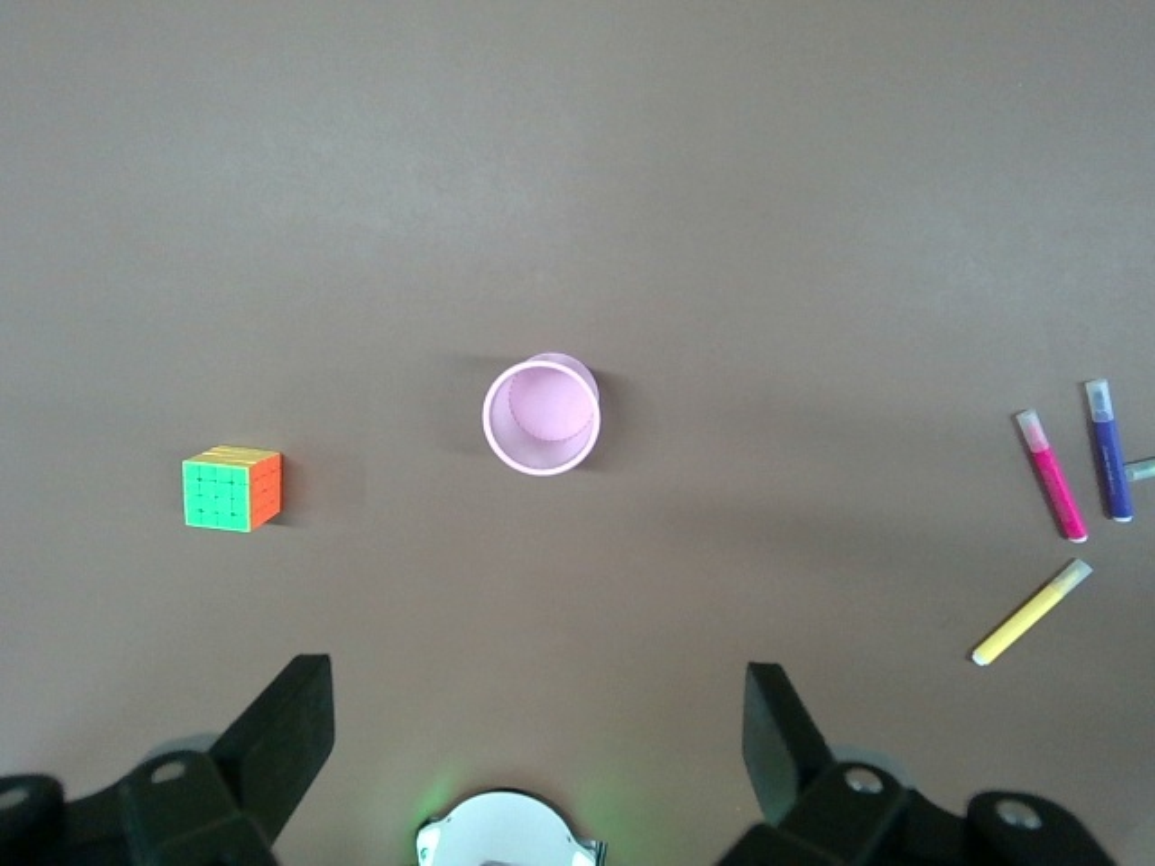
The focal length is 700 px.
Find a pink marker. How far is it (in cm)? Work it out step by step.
Position in the image: (1053, 486)
Endpoints: (1024, 412), (1079, 542)
Apparent span = √((1079 - 1024)² + (542 - 412)²) = 141 px
Physical span ≈ 13.0 cm
Distance = focal length × physical span / apparent span = 700 × 13.0 / 141 = 64.5 cm
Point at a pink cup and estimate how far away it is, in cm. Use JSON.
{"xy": [540, 414], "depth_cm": 62.5}
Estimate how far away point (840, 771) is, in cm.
10.8
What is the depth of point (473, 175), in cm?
59.4
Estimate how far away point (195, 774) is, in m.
0.105
